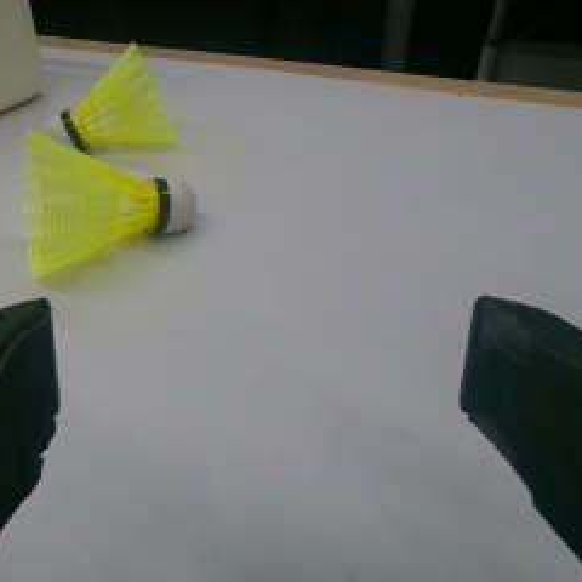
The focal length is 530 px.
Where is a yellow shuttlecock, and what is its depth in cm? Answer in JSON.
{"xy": [93, 204], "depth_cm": 23.1}
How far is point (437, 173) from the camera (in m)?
0.30
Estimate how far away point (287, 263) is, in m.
0.24
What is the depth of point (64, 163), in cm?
22.8
